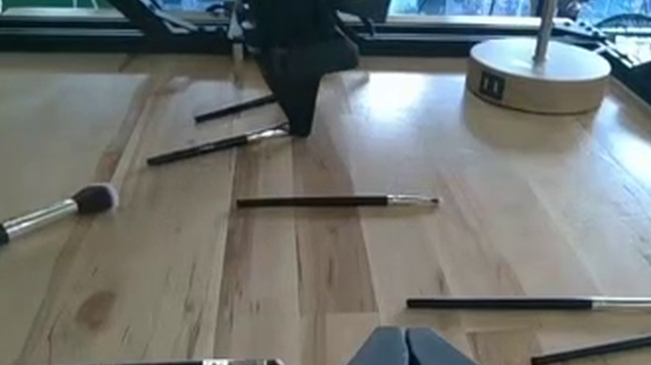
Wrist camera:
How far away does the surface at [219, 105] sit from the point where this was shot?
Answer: 60.2 centimetres
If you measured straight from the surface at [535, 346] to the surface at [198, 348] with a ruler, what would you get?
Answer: 17.5 centimetres
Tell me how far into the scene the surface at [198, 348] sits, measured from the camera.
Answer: 32.0 centimetres
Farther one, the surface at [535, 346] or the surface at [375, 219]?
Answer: the surface at [375, 219]
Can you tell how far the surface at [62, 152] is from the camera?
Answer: 50.8 centimetres
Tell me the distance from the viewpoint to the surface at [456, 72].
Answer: 70.9 centimetres
